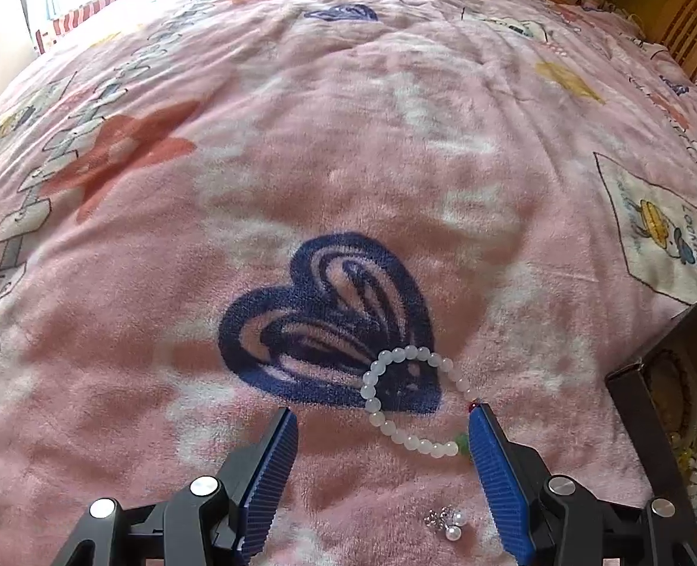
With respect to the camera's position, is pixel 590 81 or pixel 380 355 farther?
pixel 590 81

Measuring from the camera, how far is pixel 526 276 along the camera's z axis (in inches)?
8.73

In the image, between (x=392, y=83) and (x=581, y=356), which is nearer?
(x=581, y=356)

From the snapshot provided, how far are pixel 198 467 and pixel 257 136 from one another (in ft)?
0.800

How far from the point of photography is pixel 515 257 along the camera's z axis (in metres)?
0.229

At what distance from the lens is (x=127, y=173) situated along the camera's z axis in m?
0.258

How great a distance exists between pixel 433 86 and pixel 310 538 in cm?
40.9

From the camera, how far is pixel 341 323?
0.660ft

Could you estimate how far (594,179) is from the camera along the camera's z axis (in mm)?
286

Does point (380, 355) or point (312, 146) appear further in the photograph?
point (312, 146)

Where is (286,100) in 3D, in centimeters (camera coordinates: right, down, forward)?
(-6.1, -17.6, 31.8)

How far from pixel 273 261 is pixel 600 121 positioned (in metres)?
0.448

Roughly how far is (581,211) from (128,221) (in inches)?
13.69

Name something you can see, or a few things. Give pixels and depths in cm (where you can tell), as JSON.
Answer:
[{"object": "white bead bracelet", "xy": [406, 401]}, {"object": "pink printed blanket", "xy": [323, 127], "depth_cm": 29.0}]

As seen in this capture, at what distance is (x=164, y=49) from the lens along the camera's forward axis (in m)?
0.413

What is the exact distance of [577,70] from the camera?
18.42 inches

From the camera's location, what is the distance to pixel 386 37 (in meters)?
0.437

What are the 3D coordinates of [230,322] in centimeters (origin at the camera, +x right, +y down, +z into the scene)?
(-6.6, 2.1, 19.7)
